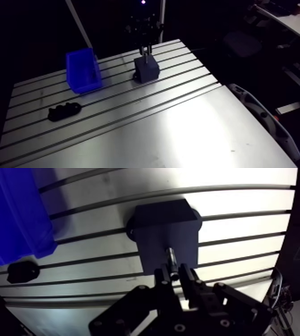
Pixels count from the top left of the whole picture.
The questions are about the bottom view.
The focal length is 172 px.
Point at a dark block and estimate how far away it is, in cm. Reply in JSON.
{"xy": [156, 226], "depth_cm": 18.8}
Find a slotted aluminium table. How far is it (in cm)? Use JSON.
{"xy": [232, 201], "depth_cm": 23.6}
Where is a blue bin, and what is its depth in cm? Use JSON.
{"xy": [19, 213], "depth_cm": 17.8}
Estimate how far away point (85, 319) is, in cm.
41.9
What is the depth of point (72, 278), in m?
0.340
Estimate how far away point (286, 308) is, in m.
1.647
